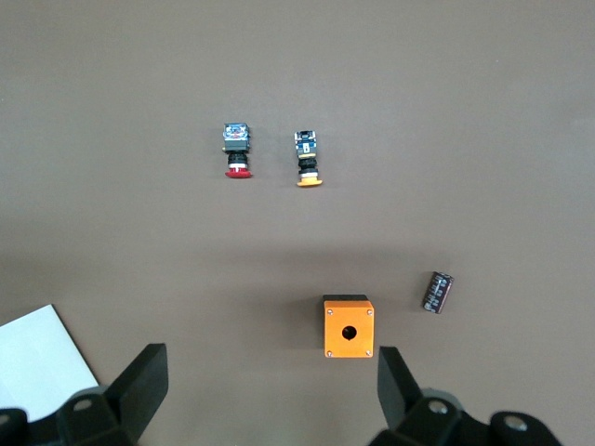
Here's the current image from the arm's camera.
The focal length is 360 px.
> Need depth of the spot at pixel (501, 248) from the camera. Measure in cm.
57.9 cm
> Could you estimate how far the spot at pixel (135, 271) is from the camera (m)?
0.589 m
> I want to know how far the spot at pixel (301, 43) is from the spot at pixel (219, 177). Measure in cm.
23.9 cm
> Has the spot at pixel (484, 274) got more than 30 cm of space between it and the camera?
yes
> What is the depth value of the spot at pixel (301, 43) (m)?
0.542 m
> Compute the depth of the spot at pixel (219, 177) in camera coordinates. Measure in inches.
22.4 in
